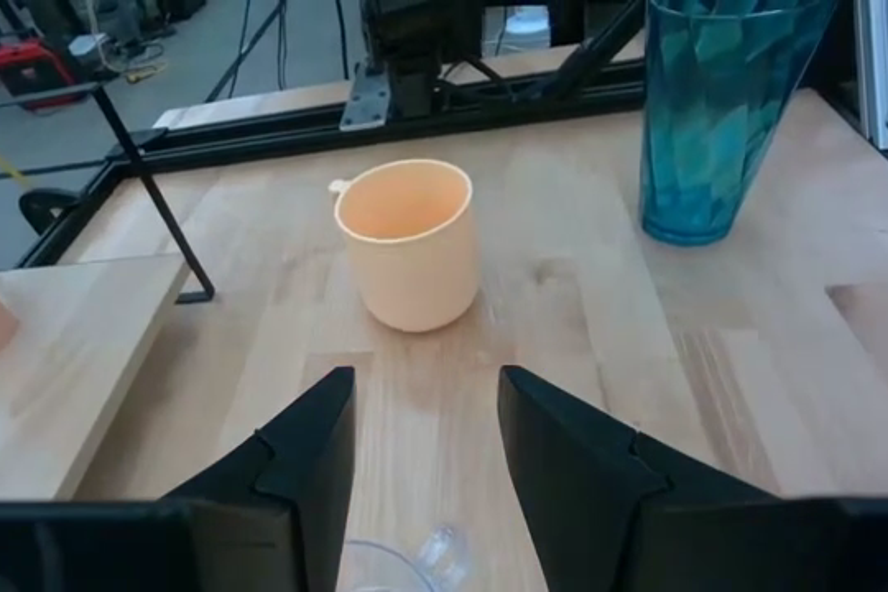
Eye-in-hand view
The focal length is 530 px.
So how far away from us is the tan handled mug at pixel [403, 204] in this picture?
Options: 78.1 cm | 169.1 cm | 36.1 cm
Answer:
36.1 cm
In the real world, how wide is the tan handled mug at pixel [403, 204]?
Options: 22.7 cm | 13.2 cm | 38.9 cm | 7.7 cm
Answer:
7.7 cm
